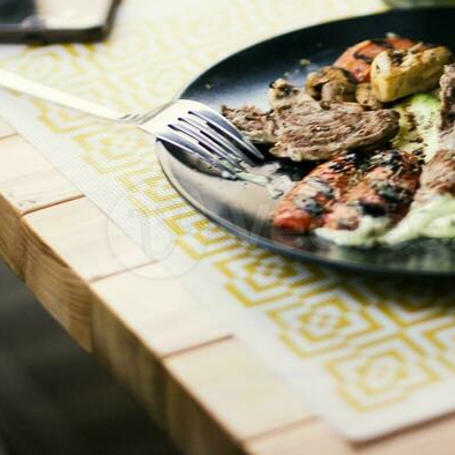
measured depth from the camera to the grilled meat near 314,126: 43 in
